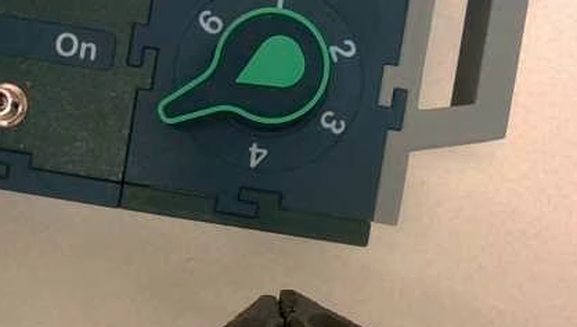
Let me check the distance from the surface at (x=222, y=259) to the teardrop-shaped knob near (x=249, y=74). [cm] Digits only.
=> 13.4
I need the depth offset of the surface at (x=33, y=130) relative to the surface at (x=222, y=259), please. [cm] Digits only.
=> -8.9
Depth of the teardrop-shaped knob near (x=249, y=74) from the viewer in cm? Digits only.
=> 21.3
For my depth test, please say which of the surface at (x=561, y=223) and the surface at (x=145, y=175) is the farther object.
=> surface at (x=561, y=223)
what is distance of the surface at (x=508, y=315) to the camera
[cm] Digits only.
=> 32.5
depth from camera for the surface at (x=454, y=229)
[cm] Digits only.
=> 32.6
